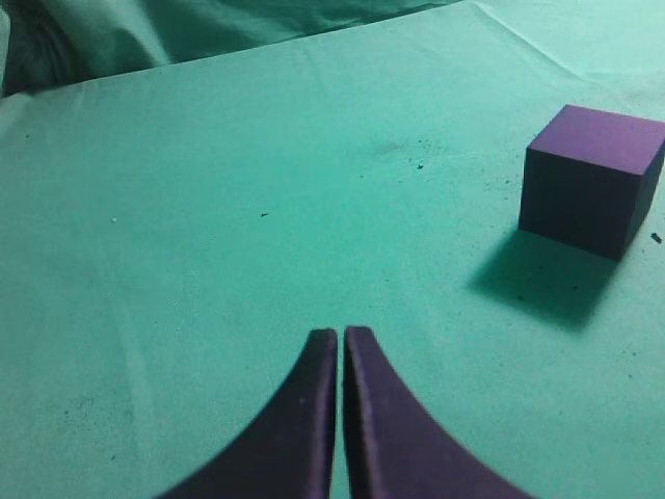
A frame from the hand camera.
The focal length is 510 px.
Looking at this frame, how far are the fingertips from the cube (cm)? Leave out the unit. 22.5
